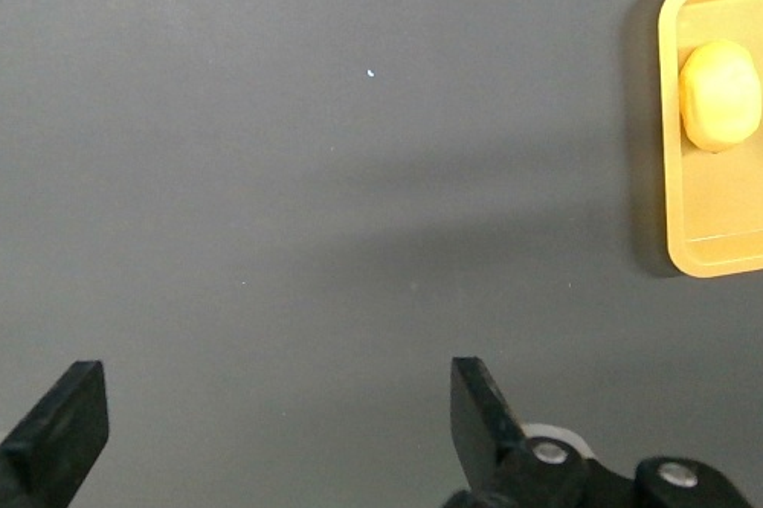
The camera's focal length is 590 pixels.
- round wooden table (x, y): Not found
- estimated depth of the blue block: No blue block visible
